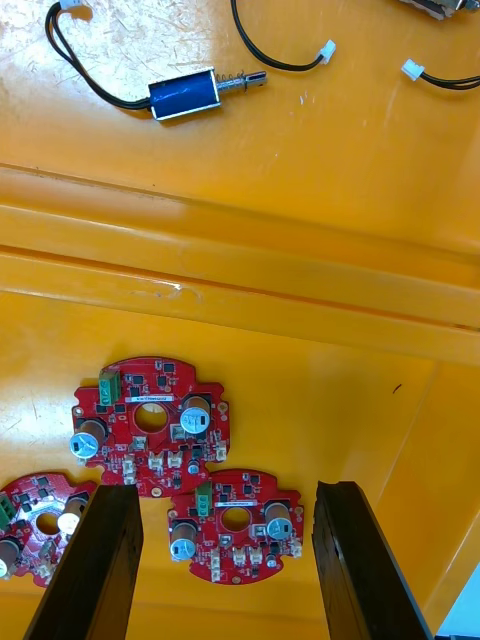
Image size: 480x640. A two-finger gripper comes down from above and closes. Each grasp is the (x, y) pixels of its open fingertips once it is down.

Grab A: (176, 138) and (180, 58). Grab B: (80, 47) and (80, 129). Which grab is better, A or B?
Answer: A

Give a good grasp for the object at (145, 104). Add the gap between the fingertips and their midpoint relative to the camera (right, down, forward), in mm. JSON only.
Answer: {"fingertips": [[173, 51], [182, 147]], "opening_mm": 39, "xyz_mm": [-24, -94, 175]}

